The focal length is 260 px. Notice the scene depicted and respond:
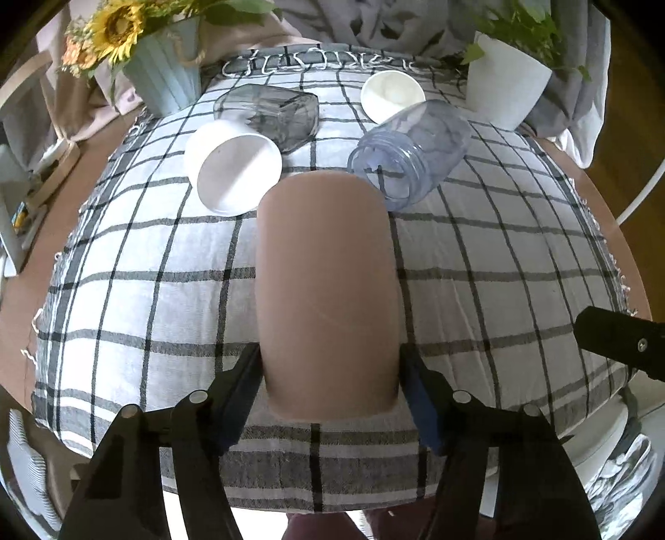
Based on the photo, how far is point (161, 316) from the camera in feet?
0.494

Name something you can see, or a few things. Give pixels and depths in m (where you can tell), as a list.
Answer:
- clear plastic jar (409, 151)
- paper cup (393, 95): 0.220 m
- white cup (234, 168): 0.165 m
- white plant pot (508, 90)
- tan cup (328, 291): 0.094 m
- grey glass (269, 113)

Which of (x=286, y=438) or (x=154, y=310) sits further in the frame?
(x=154, y=310)

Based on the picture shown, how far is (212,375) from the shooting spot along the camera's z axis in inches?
5.35

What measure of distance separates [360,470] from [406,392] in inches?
2.56

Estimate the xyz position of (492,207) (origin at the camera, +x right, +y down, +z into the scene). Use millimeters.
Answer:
(159, -73, 204)

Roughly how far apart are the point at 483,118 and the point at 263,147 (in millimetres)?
380

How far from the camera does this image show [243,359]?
0.096m

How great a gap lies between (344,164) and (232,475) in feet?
0.839

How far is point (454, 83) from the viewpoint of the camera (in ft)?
1.144

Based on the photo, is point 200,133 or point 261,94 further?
point 261,94

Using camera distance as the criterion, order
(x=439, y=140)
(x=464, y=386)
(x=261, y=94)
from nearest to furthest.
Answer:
(x=464, y=386), (x=439, y=140), (x=261, y=94)

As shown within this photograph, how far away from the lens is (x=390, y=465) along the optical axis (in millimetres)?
115

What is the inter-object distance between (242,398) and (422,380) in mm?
66

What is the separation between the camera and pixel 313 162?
0.218m

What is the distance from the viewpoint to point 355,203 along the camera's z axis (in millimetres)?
106

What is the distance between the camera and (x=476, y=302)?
16.0cm

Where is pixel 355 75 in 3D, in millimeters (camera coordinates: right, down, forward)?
(46, -364, 338)
